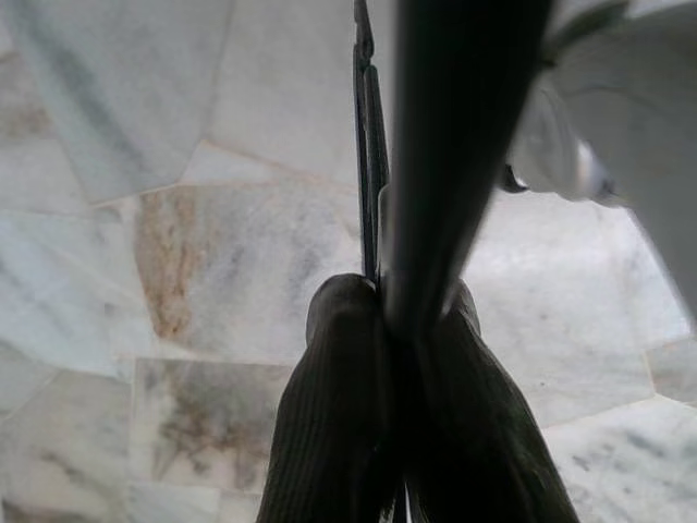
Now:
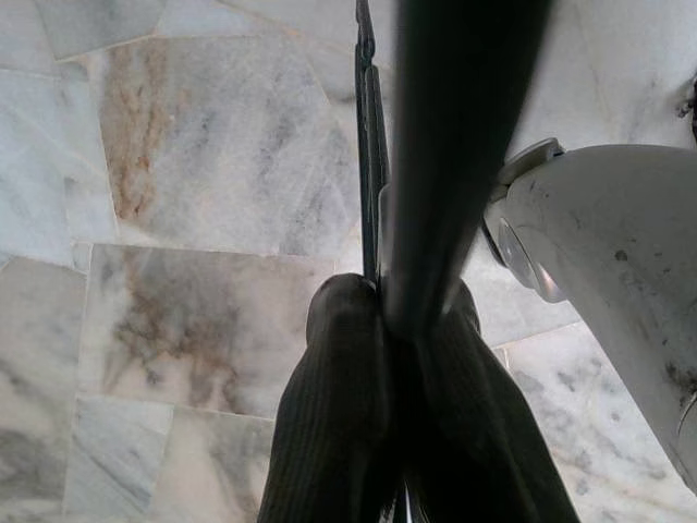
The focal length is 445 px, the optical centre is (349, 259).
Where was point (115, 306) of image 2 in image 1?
[160, 409]
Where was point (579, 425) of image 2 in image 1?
[595, 498]
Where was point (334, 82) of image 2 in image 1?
[356, 226]
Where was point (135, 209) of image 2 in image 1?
[173, 330]
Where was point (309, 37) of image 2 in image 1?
[330, 188]
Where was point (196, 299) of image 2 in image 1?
[236, 402]
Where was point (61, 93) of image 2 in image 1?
[96, 232]
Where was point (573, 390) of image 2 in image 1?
[588, 470]
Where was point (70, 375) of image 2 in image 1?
[121, 466]
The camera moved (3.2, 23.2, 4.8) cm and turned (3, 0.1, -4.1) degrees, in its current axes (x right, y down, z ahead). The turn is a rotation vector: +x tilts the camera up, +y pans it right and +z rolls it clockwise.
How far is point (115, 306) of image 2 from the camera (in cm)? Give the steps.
Same point in image 1: (160, 409)
Lens distortion: small
Corrected for the turn = (160, 409) rotated by (-3, -0.1, 4.1) degrees = (144, 421)
Shift in y = 421 − 306 = 115 px
Pixels from centre = 421 − 259 = 162 px
Depth = (focal length × move down − pixels from centre × move ahead) / shift = (445 × 23.2 − 162 × 4.8) / 115 = (10324 − 777.6) / 115 = 9546.4 / 115 = 83.0 cm
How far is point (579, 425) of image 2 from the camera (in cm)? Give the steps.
Same point in image 1: (595, 498)
Lens distortion: small
Corrected for the turn = (595, 498) rotated by (-3, -0.1, 4.1) degrees = (583, 546)
Shift in y = 546 − 425 = 121 px
Pixels from centre = 546 − 259 = 287 px
Depth = (focal length × move down − pixels from centre × move ahead) / shift = (445 × 23.2 − 287 × 4.8) / 121 = (10324 − 1377.6) / 121 = 8946.4 / 121 = 73.9 cm
